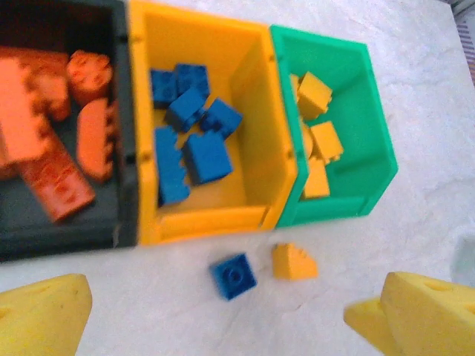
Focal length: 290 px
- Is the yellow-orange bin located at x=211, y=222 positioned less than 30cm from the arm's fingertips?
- yes
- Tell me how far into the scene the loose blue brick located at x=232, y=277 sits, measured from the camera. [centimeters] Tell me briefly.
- Around 26.0cm.
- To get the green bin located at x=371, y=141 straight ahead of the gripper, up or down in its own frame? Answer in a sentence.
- In the end effector's frame, the vertical direction toward the green bin located at x=371, y=141 is down.
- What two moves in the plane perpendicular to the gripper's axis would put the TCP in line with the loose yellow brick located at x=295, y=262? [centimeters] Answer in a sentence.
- To center the loose yellow brick located at x=295, y=262 on the tool axis, the gripper moves 5.7cm to the right and 11.6cm down.
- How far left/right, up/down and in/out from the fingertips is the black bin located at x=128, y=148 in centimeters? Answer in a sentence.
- The fingertips need to go 6.8cm to the left, 0.7cm up and 11.0cm forward.
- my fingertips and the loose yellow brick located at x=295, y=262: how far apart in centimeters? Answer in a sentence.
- I'd put it at 19.1cm.
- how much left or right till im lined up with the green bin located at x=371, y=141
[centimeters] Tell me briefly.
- 14.2cm to the right, approximately.
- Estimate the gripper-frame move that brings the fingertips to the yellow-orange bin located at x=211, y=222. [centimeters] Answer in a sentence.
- Using the gripper's own axes, the move from the fingertips to the yellow-orange bin located at x=211, y=222 is 1.8cm to the left, 6.3cm down and 12.9cm forward.
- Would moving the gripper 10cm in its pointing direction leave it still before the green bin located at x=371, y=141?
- yes
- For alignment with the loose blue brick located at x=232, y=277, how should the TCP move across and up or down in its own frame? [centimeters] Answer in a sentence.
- To line the gripper up with the loose blue brick located at x=232, y=277 in its own frame, it should move 0.1cm to the left and 12.1cm down.
